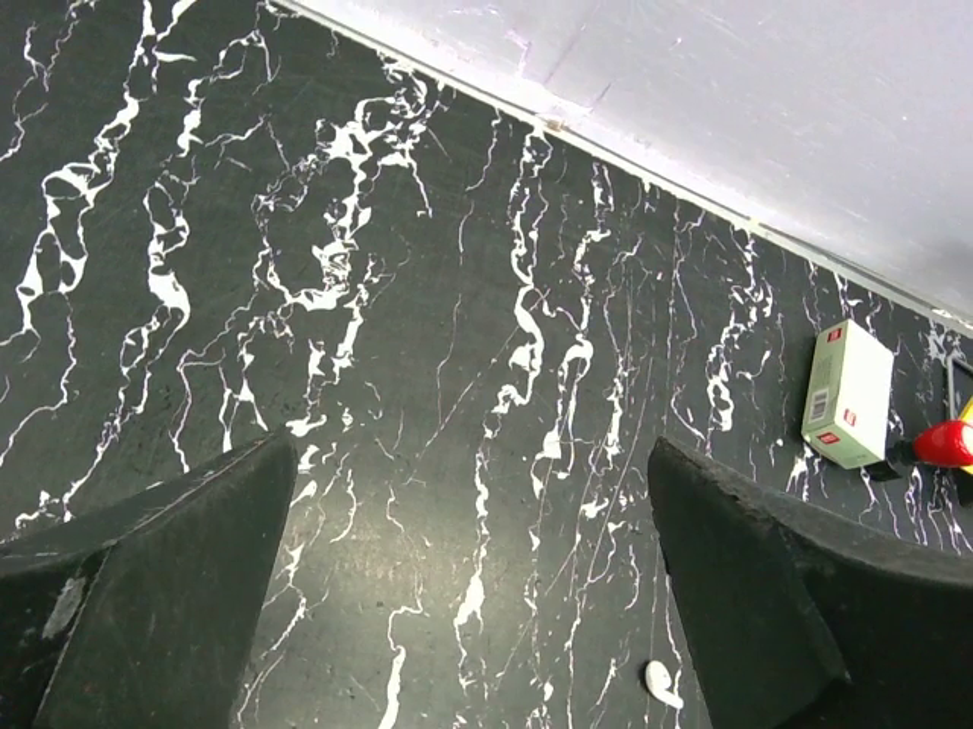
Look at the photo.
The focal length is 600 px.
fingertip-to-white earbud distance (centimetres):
29.2
